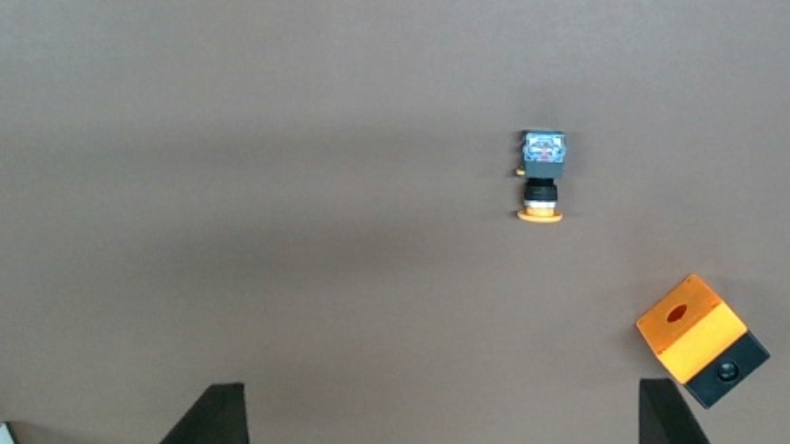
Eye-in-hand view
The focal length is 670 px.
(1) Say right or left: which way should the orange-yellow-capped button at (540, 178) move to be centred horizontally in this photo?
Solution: left
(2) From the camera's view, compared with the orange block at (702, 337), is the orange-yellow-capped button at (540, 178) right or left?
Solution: left
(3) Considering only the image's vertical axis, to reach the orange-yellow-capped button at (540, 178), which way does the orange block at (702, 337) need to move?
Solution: up
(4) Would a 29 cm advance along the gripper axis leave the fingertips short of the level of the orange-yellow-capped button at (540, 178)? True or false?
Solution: true
